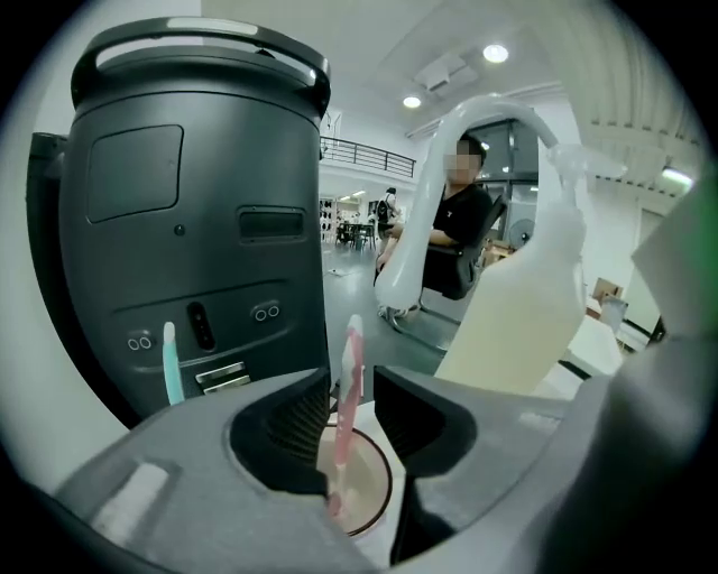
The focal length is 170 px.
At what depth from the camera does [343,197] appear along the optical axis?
5398mm

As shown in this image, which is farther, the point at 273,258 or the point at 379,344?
the point at 379,344

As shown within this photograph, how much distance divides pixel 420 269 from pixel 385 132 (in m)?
7.035

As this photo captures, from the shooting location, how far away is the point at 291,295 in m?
0.326

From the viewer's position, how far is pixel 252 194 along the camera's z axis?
8.79 inches

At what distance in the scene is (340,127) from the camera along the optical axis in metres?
4.255

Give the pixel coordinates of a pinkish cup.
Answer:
(366, 493)

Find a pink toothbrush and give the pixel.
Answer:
[351,380]

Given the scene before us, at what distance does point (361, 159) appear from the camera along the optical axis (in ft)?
16.042

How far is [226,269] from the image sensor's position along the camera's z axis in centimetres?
22.6

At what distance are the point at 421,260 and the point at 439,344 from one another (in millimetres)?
1188

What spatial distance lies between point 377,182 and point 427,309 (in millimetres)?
5489

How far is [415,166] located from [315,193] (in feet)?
23.251

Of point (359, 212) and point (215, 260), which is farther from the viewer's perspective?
point (359, 212)

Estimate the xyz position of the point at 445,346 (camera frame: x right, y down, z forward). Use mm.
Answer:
(619, 429, 1043)

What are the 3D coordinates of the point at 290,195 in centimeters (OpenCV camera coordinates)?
(-11.6, -15.8, 27.0)

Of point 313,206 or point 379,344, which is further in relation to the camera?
point 379,344

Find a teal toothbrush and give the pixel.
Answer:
(172, 364)

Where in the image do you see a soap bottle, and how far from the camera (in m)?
(511, 324), 0.078 m

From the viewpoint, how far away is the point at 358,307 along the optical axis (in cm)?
151.4

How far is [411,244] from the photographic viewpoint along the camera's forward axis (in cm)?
9.6
